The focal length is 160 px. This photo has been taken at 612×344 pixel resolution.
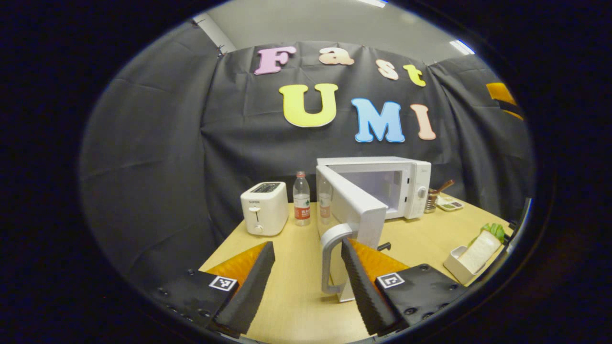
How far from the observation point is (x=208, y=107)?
751 mm

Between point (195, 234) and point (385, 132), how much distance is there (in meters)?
1.347

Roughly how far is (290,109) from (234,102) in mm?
363

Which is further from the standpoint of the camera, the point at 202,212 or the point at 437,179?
the point at 437,179

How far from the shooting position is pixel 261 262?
0.327ft

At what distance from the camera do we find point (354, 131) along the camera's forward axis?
0.856 meters

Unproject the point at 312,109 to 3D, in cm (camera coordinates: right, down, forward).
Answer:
(3.1, -43.1, 83.1)

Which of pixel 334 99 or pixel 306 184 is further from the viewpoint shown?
pixel 334 99

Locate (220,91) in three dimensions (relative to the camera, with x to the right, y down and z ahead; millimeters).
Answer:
(-582, -630, 756)

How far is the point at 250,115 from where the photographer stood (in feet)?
2.606

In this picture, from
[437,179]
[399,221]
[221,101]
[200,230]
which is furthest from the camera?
[437,179]

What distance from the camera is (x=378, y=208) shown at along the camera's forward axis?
14.8cm

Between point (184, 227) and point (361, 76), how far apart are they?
1.484m

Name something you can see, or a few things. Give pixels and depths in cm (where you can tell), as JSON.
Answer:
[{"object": "toaster", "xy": [264, 208], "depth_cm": 49.2}, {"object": "microwave", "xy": [382, 186]}, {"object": "sandwich", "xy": [480, 248]}, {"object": "desk", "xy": [296, 267], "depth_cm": 35.1}]

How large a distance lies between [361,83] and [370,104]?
7.23 inches

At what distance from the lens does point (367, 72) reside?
0.795 metres

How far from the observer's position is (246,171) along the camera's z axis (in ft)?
2.734

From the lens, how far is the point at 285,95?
802mm
